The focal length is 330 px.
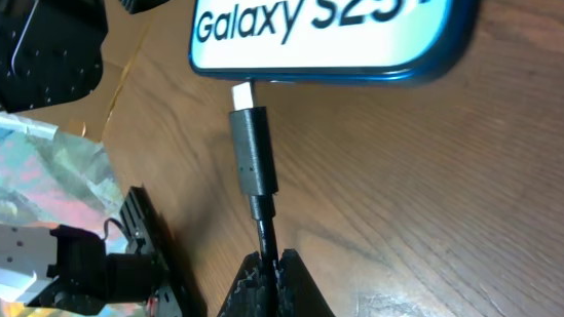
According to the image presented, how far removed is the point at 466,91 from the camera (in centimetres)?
24.7

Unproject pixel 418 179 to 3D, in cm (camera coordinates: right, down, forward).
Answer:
(10.3, 1.5, 25.7)

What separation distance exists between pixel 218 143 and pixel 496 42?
0.330m

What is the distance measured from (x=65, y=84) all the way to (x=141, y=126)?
511 mm

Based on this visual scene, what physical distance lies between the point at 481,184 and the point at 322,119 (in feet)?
0.506

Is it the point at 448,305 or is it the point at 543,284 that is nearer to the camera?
the point at 543,284

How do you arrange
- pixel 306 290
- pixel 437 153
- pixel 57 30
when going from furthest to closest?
pixel 437 153
pixel 57 30
pixel 306 290

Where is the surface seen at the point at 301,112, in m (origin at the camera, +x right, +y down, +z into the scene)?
(0.020, -0.050, 0.360)

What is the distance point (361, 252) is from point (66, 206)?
936 millimetres

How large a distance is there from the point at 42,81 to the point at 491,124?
0.286 m

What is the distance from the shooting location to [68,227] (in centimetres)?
37.2

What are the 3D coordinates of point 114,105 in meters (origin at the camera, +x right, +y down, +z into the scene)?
(-0.436, -0.139, 0.840)

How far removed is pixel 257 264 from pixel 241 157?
0.098ft

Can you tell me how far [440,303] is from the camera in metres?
0.227

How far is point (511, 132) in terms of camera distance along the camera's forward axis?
0.728ft

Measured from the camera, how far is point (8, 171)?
795 millimetres

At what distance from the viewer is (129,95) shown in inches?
30.28

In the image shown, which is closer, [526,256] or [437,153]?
[526,256]

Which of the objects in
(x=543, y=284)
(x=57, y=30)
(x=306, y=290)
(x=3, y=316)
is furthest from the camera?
(x=3, y=316)

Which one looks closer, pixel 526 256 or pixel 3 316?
pixel 526 256

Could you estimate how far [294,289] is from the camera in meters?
0.074

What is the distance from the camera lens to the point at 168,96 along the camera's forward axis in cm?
61.0

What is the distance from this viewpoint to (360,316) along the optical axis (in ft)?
0.862
